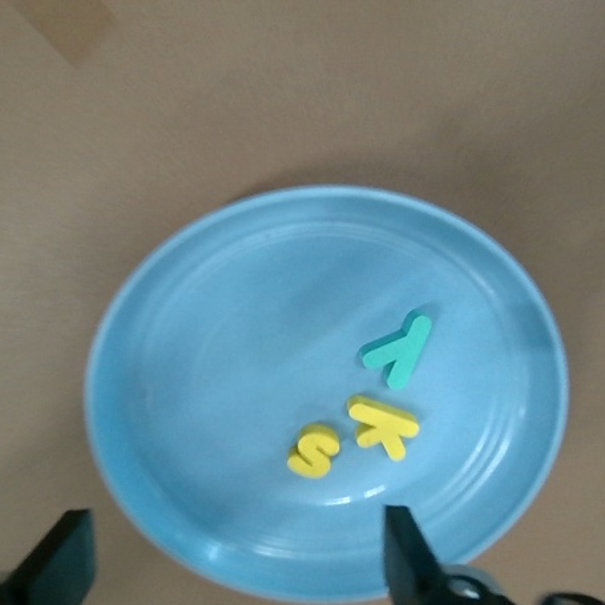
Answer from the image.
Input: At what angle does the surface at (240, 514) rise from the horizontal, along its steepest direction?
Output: 15°
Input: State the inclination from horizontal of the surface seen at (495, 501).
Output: 41°
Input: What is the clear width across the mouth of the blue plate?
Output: 19.0 cm
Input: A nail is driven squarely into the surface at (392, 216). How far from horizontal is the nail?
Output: 42°
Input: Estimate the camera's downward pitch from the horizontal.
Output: 71°
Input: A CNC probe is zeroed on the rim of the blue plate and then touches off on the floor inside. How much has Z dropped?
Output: 2.0 cm
